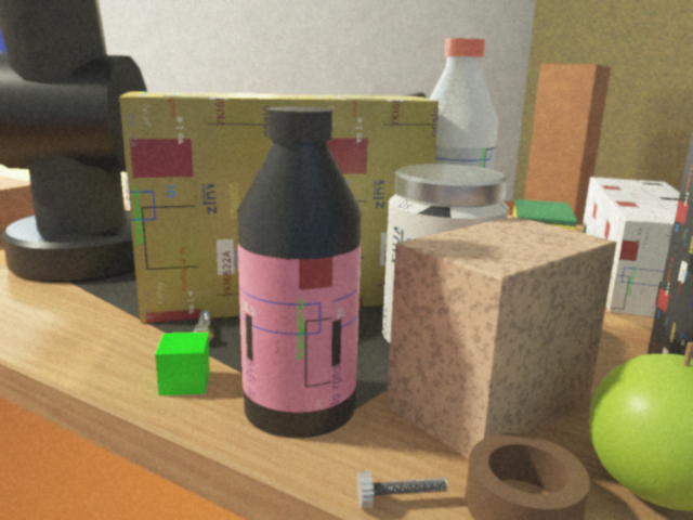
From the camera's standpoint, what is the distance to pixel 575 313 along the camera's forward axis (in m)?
0.291

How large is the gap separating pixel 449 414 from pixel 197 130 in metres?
0.238

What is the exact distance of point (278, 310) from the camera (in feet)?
0.879

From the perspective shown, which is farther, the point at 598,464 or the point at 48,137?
the point at 48,137

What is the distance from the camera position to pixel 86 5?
1.474ft

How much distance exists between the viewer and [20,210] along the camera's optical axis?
1.948ft

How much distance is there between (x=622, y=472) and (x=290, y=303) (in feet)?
0.514

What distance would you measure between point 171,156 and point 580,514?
30.6cm

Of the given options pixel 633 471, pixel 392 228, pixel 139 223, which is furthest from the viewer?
pixel 139 223

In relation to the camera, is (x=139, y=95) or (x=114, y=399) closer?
(x=114, y=399)

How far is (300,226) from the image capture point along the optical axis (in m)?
0.255

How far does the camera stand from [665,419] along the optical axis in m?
0.226

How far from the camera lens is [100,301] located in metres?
0.448

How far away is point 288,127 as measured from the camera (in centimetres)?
25.7

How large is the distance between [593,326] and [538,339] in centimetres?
5.3

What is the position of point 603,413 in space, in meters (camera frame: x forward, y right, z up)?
(0.247, 0.109, -0.065)

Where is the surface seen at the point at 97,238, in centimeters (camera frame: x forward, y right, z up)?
(48.5, -20.7, 1.8)
